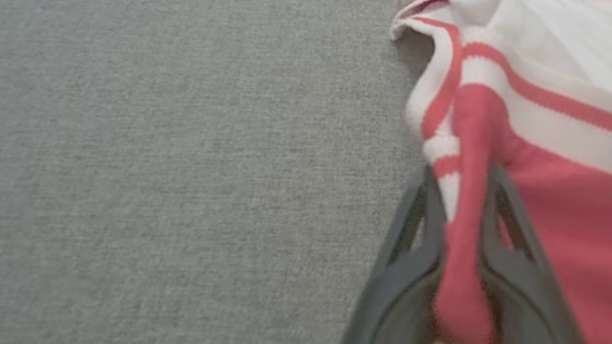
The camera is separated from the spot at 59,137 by 19.9 cm.
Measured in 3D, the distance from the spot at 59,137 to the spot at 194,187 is 5.1 cm.
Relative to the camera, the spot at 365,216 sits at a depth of 16.5 cm.
